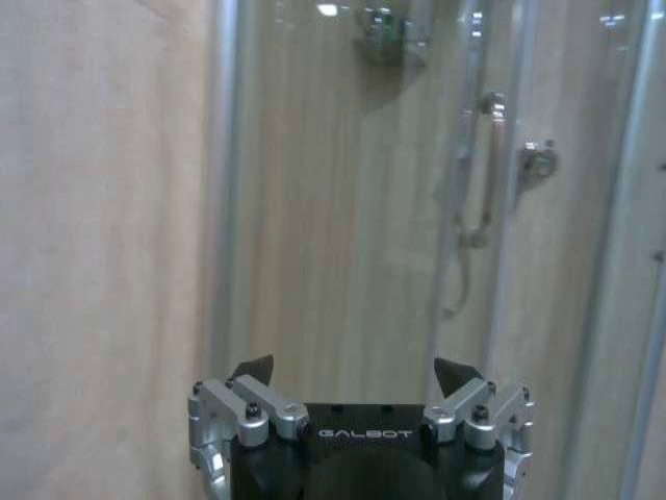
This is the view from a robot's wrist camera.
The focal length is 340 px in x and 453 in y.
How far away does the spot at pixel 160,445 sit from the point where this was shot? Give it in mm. 492 millimeters.
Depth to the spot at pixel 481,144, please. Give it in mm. 1198 millimeters.
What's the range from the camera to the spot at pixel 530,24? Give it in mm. 1118 millimeters.
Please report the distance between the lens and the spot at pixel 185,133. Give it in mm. 446 millimeters.
